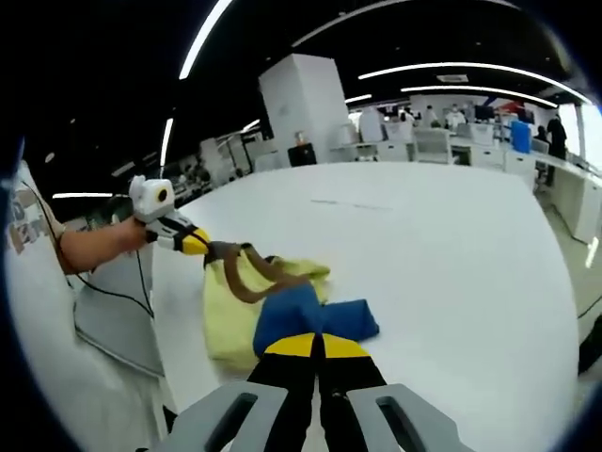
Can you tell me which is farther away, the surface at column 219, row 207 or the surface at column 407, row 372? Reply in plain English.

Of the surface at column 219, row 207 and the surface at column 407, row 372, the camera is farther from the surface at column 219, row 207.

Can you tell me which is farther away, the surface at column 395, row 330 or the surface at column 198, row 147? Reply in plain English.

Of the surface at column 395, row 330 and the surface at column 198, row 147, the camera is farther from the surface at column 198, row 147.

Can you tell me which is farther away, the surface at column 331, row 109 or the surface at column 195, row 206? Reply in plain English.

Of the surface at column 331, row 109 and the surface at column 195, row 206, the camera is farther from the surface at column 331, row 109.

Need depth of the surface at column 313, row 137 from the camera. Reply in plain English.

From where the picture was taken, the surface at column 313, row 137 is about 2.75 metres away.

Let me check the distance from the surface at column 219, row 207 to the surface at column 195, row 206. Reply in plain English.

distance from the surface at column 219, row 207 to the surface at column 195, row 206 is roughly 0.51 metres

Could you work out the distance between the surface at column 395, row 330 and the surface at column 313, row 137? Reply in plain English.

The 3D distance between the surface at column 395, row 330 and the surface at column 313, row 137 comes to 3.05 metres.

